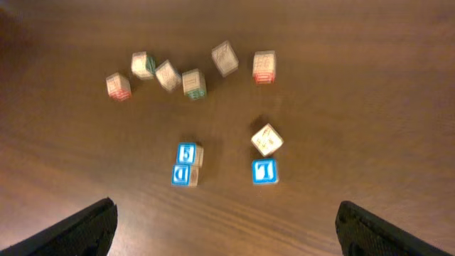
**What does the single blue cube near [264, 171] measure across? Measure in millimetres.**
32 mm

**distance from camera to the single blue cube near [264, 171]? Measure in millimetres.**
310 mm

